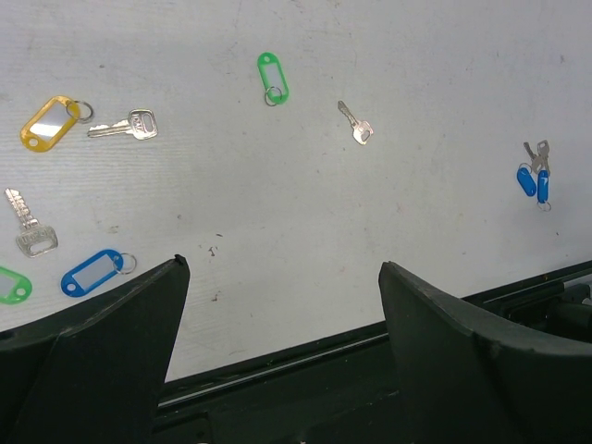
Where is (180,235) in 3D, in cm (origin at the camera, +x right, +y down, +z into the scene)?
(-9.8, 0.8, 31.5)

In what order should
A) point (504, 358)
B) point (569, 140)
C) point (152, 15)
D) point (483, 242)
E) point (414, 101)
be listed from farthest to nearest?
point (569, 140) → point (483, 242) → point (414, 101) → point (152, 15) → point (504, 358)

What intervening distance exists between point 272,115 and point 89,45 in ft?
0.52

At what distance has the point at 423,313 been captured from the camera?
99 mm

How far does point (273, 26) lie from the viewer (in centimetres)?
34.5

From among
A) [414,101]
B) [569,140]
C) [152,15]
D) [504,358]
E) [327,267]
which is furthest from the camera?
[569,140]

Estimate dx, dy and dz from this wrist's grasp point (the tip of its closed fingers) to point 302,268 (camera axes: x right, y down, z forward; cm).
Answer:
(1.3, 2.5, 21.6)

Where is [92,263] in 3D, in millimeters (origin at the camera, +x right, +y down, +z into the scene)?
(-160, 29, 286)

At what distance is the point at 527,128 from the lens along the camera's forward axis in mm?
505

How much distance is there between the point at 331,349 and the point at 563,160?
462 mm

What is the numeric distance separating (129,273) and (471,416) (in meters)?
0.28

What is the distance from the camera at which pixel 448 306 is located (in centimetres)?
9.5

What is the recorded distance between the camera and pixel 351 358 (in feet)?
1.29

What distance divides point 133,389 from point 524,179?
55.8 centimetres

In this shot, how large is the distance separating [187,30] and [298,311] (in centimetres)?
27.7

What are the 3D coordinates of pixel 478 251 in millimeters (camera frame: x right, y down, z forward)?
(241, 33, 473)

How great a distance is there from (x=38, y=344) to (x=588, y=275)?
737 mm

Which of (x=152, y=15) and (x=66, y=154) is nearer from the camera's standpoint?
(x=66, y=154)

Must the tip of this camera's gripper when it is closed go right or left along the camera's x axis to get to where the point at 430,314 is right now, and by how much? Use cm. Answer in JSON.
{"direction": "right", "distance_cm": 4.0}

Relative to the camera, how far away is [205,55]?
320 millimetres

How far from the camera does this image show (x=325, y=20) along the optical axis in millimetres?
368

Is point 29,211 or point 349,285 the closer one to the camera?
point 29,211

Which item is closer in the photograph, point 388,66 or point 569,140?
point 388,66

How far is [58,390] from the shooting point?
0.230ft

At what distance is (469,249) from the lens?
46.5 cm

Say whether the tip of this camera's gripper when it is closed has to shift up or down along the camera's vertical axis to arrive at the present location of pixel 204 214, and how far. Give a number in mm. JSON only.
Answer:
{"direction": "up", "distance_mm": 28}

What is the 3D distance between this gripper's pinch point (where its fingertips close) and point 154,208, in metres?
0.20
